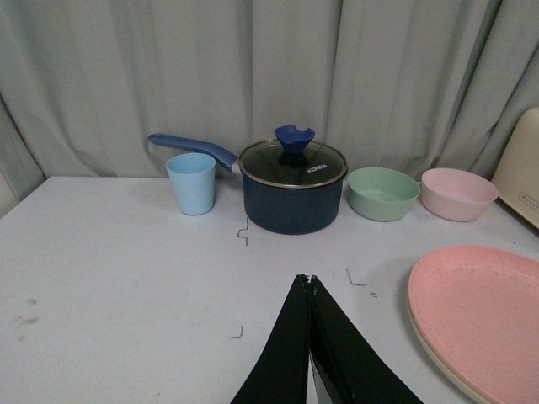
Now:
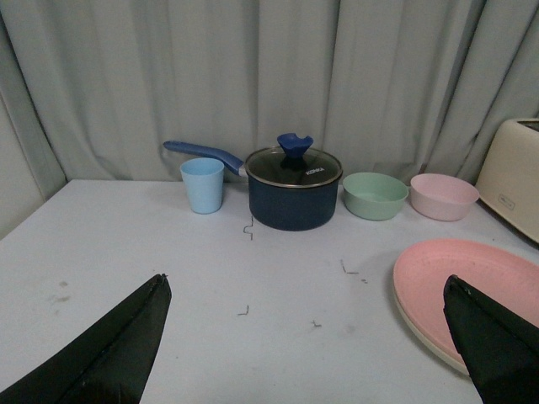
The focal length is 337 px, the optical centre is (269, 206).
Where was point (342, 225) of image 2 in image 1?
[347, 228]
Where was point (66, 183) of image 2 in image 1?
[44, 181]
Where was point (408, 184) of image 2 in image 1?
[418, 180]
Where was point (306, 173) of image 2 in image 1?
[307, 171]
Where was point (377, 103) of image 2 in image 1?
[386, 91]
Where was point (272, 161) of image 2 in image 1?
[269, 156]
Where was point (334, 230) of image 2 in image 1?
[338, 233]
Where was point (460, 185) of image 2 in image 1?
[476, 182]
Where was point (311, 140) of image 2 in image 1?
[312, 133]
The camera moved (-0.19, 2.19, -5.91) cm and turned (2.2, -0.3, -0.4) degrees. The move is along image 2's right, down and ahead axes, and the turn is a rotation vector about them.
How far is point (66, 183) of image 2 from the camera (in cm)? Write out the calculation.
Match in image 1: (44, 181)
Lens distortion: small
Corrected for the turn = (44, 181) rotated by (-2.2, 0.3, 0.4) degrees = (47, 192)
Disparity in x = 47 - 66 = -19 px
Pixels from centre = 47 - 269 = -222 px
Depth = (focal length × move right - pixels from centre × move ahead) / disparity = (337 × (-0.19) - (-222) × (-5.91)) / (-19) = (-64.03 - 1312.02) / (-19) = -1376.05 / (-19) = 72.4 cm
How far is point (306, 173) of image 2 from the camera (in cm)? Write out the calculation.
Match in image 1: (307, 171)
Lens distortion: small
Corrected for the turn = (307, 171) rotated by (-2.2, 0.3, 0.4) degrees = (309, 184)
Disparity in y = 184 - 173 = 11 px
Pixels from centre = 184 - 206 = -22 px
Depth = (focal length × move down - pixels from centre × move ahead) / disparity = (337 × 2.19 - (-22) × (-5.91)) / 11 = (738.03 - 130.02) / 11 = 608.01 / 11 = 55.3 cm
